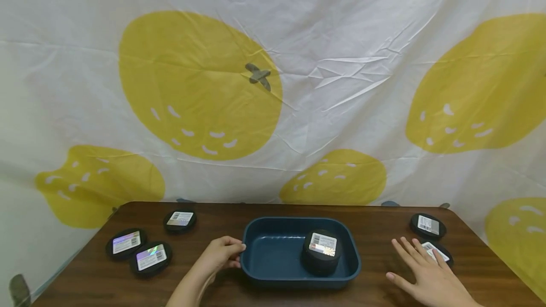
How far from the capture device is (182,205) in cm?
65.4

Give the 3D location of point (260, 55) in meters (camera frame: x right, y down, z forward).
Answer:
(-0.028, -0.192, 0.387)

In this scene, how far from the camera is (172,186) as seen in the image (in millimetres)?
613

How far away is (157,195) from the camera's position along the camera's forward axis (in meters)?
0.628

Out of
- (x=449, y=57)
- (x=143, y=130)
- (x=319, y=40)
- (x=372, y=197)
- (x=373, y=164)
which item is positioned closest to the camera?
(x=319, y=40)

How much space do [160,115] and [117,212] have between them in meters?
0.375

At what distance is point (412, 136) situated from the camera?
1.727 ft

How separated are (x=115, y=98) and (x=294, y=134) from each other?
0.380 metres

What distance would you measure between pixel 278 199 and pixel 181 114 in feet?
1.215

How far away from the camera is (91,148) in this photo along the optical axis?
47.6 cm

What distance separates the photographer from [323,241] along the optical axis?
480mm

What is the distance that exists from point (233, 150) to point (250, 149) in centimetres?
3.8

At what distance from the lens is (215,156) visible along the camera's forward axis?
52.2 cm

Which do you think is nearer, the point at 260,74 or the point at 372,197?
the point at 260,74

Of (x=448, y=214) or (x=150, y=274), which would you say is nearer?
(x=150, y=274)

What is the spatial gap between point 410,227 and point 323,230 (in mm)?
264

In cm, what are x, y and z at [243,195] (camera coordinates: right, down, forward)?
(-9.5, 13.0, 63.2)

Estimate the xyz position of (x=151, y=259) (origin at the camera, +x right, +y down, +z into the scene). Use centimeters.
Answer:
(-27.0, 25.1, 47.5)

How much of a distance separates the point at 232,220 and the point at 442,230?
0.564 meters

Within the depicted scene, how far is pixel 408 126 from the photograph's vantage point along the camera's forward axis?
0.512m

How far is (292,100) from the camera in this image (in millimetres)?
447

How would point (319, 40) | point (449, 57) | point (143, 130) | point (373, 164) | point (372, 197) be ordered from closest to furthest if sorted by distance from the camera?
point (319, 40), point (449, 57), point (143, 130), point (373, 164), point (372, 197)

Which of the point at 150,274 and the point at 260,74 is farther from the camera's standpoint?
the point at 150,274
